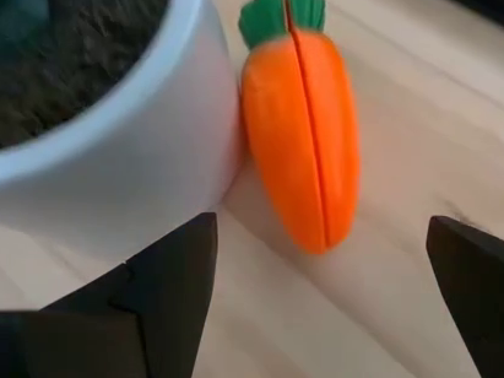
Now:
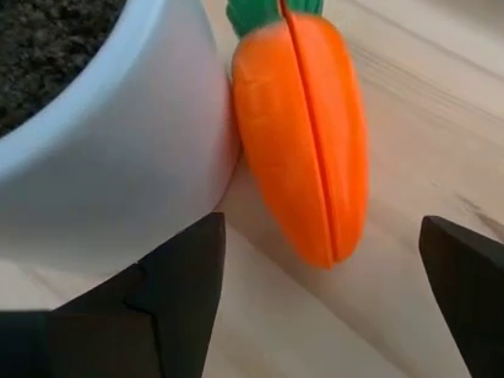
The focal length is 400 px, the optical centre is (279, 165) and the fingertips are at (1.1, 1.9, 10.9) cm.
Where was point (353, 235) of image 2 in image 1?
[344, 224]
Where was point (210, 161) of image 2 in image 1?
[219, 158]
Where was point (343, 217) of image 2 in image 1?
[336, 210]
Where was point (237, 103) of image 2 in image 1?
[245, 107]
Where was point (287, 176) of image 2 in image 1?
[288, 173]
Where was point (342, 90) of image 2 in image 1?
[339, 100]
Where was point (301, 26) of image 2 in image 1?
[305, 41]
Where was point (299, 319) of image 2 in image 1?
[293, 299]
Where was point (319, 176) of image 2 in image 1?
[317, 174]
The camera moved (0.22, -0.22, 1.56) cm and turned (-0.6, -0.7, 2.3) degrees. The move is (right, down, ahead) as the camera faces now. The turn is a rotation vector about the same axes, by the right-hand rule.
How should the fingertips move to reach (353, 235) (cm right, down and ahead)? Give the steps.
Same point in image 1: (344, 224)
Lens distortion: small
With the camera's turn undone = (344, 224) rotated by (0.6, 0.7, -2.3) degrees = (351, 217)
Parallax in y = 217 − 235 = -18 px
Pixels from centre = 217 − 165 = 52 px
Depth = (focal length × move down − pixels from centre × move ahead) ÷ parallax = (400 × (-0.22) − 52 × 1.56) ÷ (-18) = (-88 − 81.12) ÷ (-18) = -169.12 ÷ (-18) = 9.4 cm
Right of the camera = (x − centre x) × depth ÷ focal length = (353 − 279) × 9.4 ÷ 400 = 1.7 cm
Down from the camera = (y − centre y) × depth ÷ focal length = (235 − 165) × 9.4 ÷ 400 = 1.6 cm
From the fingertips = (right, down, depth) − fingertips = (1.7, 1.6, 9.4) − (1.1, 1.9, 10.9) = (0.6, -0.3, -1.5) cm
Between the fingers? yes
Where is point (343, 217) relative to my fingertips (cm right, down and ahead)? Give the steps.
Same point in image 1: (336, 210)
Lens distortion: small
With the camera's turn undone = (336, 210) rotated by (0.6, 0.7, -2.3) degrees = (343, 203)
Parallax in y = 203 − 217 = -14 px
Pixels from centre = 203 − 165 = 38 px
Depth = (focal length × move down − pixels from centre × move ahead) ÷ parallax = (400 × (-0.22) − 38 × 1.56) ÷ (-14) = (-88 − 59.28) ÷ (-14) = -147.28 ÷ (-14) = 10.5 cm
Right of the camera = (x − centre x) × depth ÷ focal length = (343 − 279) × 10.5 ÷ 400 = 1.7 cm
Down from the camera = (y − centre y) × depth ÷ focal length = (217 − 165) × 10.5 ÷ 400 = 1.4 cm
From the fingertips = (right, down, depth) − fingertips = (1.7, 1.4, 10.5) − (1.1, 1.9, 10.9) = (0.6, -0.5, -0.4) cm
Between the fingers? yes
